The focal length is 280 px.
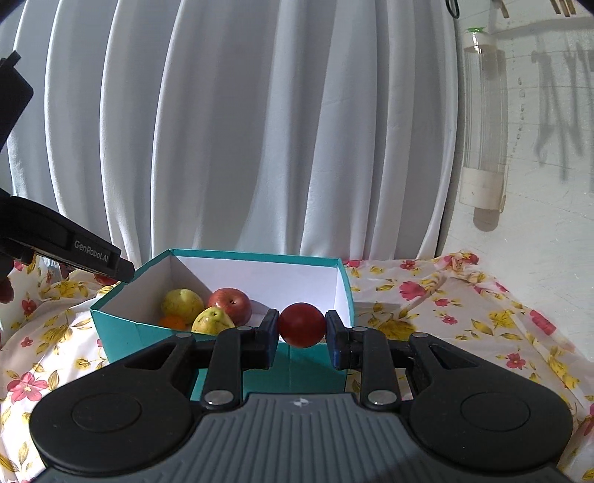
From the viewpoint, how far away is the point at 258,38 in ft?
1.47

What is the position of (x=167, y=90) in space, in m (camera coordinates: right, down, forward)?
(-0.256, -0.307, 0.422)

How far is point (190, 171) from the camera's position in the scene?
1.701 ft

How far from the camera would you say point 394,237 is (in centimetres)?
67.1

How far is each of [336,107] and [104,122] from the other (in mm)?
484

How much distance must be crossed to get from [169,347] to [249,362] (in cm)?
2.9

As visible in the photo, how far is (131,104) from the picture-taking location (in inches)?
16.90

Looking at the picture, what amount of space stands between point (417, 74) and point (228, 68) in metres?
0.44

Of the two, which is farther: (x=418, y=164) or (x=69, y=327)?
(x=418, y=164)

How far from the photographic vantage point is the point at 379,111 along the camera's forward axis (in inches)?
21.30

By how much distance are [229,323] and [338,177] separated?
39.1 cm

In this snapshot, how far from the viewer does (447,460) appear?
0.113ft

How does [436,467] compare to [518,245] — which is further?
[518,245]

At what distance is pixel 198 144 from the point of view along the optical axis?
50.2 cm

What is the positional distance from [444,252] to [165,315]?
69.3 cm

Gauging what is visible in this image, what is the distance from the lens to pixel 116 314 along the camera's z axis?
28.8cm

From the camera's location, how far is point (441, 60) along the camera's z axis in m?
0.52

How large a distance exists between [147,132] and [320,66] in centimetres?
38.8

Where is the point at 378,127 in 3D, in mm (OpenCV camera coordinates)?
(171, -272, 556)

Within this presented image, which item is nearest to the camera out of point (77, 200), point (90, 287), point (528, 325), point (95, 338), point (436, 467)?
point (436, 467)

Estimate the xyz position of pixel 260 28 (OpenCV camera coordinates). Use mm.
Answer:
(-85, -464, 440)

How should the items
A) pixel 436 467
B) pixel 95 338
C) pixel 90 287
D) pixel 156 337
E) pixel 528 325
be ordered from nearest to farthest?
1. pixel 436 467
2. pixel 156 337
3. pixel 95 338
4. pixel 528 325
5. pixel 90 287

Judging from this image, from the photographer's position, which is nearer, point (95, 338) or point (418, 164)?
point (95, 338)
